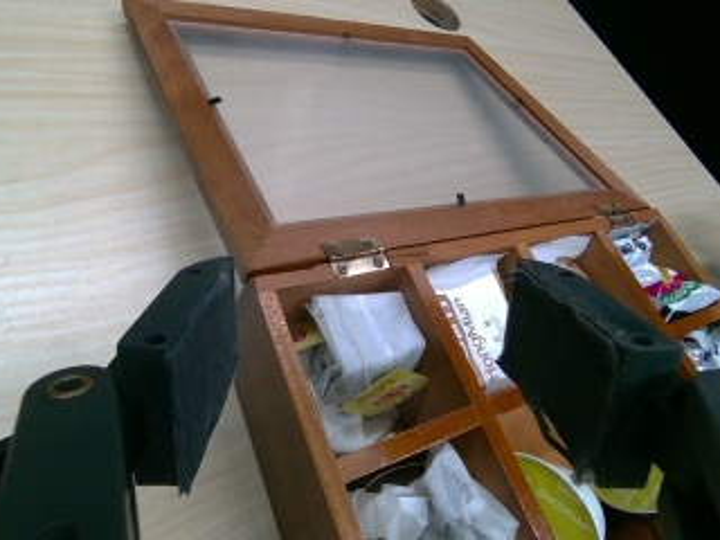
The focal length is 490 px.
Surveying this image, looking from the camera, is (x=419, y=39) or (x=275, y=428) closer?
(x=275, y=428)

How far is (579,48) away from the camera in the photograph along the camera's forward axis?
52.1 centimetres

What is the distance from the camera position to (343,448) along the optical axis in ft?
0.542

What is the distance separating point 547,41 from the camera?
0.495 meters

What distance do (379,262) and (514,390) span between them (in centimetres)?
6.8

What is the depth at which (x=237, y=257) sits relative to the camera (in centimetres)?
16.5

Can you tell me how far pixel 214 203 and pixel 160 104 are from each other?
10.2cm

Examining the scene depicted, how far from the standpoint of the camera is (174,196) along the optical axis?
0.220m

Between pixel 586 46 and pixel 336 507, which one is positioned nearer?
pixel 336 507

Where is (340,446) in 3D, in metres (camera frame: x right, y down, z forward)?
(-0.007, 0.060, 0.165)

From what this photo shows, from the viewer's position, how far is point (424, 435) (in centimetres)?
15.6

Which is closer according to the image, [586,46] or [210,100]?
[210,100]

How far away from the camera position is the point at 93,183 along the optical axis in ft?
0.671

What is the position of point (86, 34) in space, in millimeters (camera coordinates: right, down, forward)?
(-142, -122, 242)

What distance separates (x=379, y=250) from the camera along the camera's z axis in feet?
0.612

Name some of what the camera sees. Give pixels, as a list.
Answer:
- glass lid (363, 124)

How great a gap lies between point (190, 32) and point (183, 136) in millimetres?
98

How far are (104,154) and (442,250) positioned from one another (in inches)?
6.16
